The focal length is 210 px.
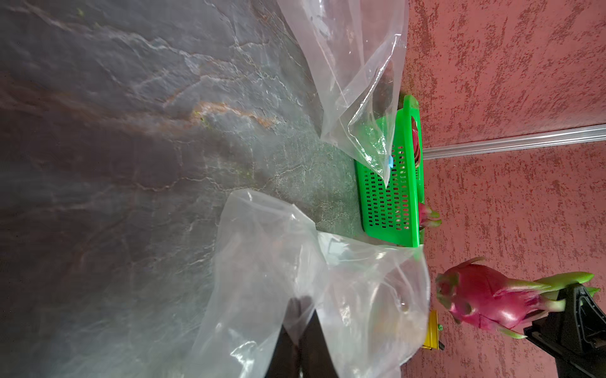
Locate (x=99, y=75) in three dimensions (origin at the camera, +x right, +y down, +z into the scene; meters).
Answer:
(-0.086, -0.045, 0.091)

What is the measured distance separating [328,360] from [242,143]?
0.441ft

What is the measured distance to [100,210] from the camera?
89 millimetres

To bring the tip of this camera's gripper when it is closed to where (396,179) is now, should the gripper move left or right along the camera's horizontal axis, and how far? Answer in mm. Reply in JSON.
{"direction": "right", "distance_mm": 143}

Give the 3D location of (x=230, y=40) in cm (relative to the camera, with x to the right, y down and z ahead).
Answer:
(-5.1, -9.9, 15.3)

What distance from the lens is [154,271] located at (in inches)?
4.13

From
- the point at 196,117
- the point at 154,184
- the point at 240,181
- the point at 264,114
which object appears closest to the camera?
the point at 154,184

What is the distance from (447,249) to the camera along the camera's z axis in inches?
29.34

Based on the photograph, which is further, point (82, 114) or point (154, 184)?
point (154, 184)

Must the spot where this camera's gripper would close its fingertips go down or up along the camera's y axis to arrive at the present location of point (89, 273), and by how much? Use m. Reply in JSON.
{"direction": "up", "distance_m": 0.018}

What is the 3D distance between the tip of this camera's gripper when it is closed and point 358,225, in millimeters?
312

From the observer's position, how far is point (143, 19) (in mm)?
106

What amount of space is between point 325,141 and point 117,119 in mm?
209

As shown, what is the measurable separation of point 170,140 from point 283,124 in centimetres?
11.0

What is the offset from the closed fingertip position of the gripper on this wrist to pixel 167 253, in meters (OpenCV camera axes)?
(-0.070, -0.019, 0.015)

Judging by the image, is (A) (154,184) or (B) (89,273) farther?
(A) (154,184)

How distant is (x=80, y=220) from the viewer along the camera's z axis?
0.08 m

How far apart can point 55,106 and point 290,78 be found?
17.9 cm

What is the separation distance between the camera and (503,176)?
710mm

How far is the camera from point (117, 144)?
9.5cm

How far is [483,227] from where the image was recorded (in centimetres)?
70.7

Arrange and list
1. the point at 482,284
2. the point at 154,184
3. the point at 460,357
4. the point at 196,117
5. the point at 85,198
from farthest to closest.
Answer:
the point at 460,357
the point at 482,284
the point at 196,117
the point at 154,184
the point at 85,198

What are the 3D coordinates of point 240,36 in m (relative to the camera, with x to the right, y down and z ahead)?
(-0.046, -0.109, 0.162)

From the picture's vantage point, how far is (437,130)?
68.6 cm

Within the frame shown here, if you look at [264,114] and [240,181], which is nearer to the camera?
[240,181]

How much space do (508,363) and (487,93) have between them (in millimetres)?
713

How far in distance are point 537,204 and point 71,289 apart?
1.00m
